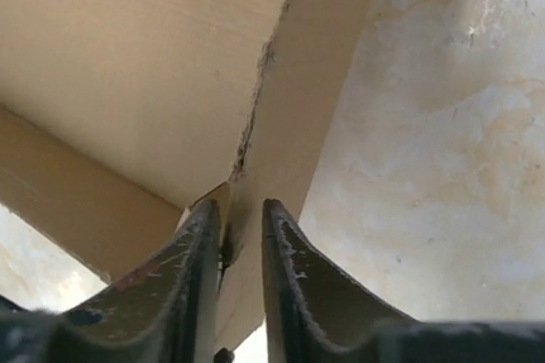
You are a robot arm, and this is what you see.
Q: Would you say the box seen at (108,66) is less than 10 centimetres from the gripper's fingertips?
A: no
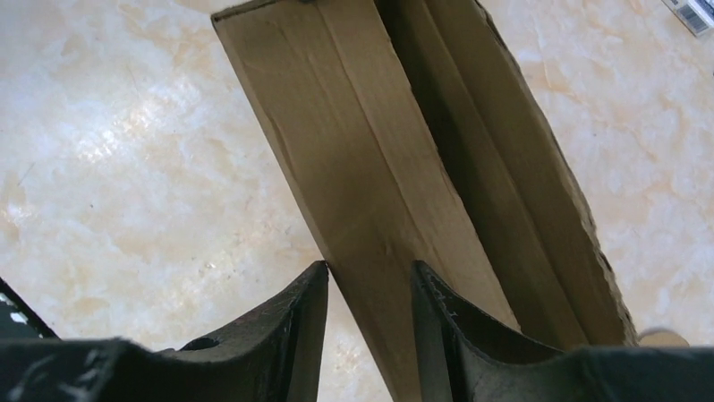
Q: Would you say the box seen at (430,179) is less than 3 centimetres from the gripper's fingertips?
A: no
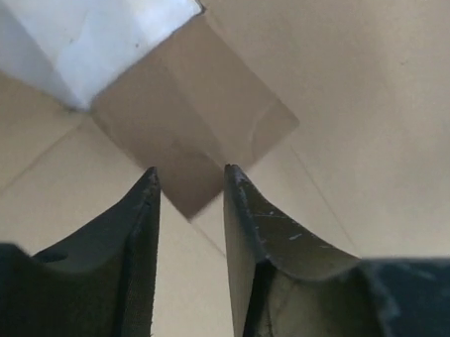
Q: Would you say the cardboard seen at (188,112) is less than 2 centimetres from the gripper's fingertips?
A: no
